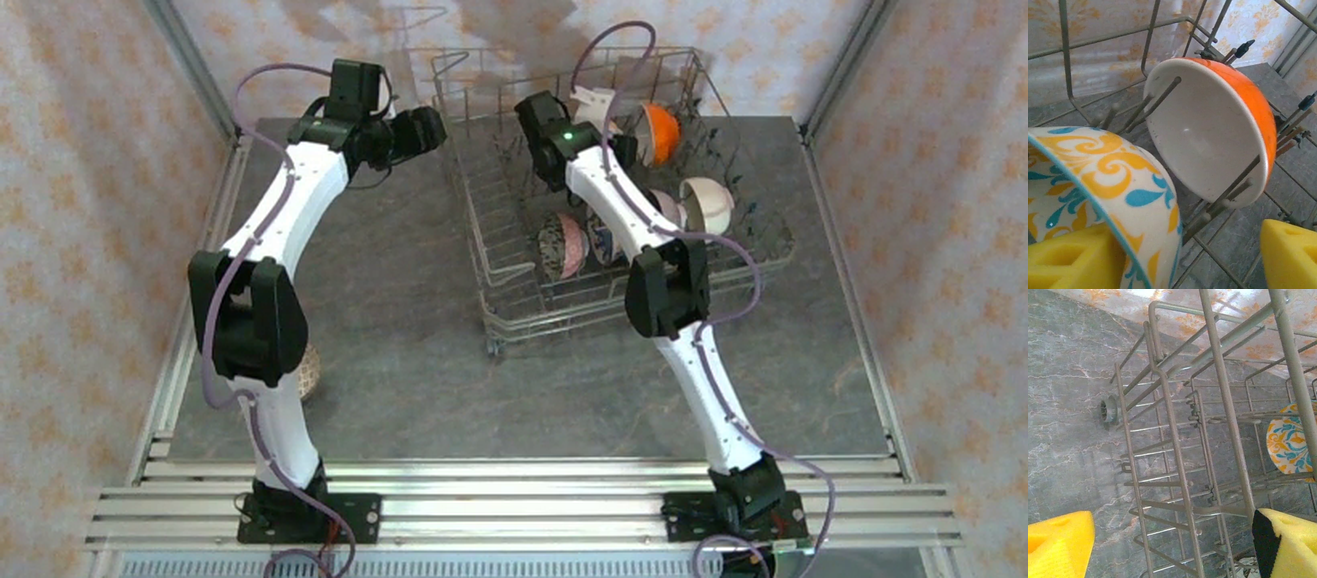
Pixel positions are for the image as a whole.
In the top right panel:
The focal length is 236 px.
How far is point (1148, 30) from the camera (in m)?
0.256
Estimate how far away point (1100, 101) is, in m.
0.281
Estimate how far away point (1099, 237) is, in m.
0.075
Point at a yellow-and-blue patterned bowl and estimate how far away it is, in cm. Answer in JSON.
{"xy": [1108, 175], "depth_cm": 8.3}
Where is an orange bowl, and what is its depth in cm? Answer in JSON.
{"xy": [1240, 113], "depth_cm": 13.1}
